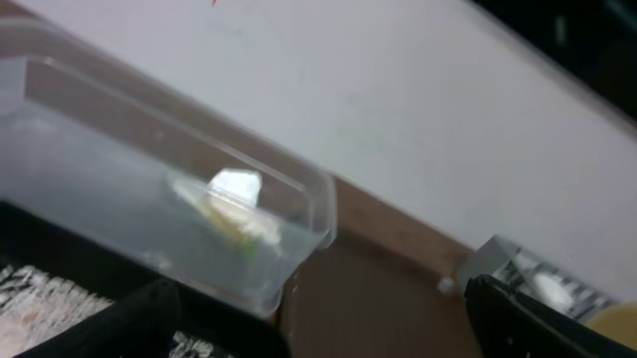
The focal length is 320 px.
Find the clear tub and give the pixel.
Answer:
[149, 189]

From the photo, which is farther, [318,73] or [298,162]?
[298,162]

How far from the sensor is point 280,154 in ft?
1.945

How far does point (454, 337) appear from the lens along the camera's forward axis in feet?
1.392

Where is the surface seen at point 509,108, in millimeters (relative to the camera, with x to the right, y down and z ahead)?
(340, -129, 580)

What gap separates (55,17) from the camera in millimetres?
532

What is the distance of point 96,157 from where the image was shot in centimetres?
33.6

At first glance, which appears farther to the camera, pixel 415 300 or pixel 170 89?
pixel 170 89

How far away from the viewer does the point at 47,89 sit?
318mm

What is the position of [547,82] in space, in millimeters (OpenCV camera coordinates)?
(397, -172, 559)

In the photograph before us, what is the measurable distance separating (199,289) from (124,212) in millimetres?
106

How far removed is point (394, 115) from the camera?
0.590m

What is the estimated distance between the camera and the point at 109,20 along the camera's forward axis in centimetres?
53.1

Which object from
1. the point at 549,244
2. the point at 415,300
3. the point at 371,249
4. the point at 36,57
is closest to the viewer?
the point at 36,57

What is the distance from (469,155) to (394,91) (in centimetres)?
19.7

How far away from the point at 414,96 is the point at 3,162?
548mm

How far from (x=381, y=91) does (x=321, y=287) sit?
36.2 centimetres

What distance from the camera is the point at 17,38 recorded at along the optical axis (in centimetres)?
27.7
